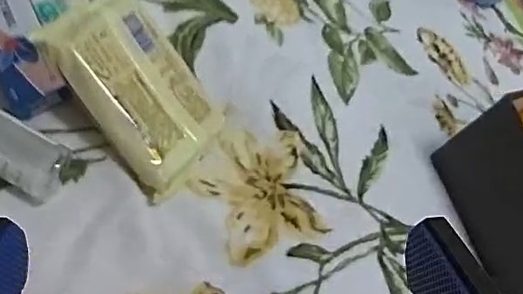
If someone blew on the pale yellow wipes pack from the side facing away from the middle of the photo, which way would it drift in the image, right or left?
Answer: Right.
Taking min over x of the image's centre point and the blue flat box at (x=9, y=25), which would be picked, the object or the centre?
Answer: The object.
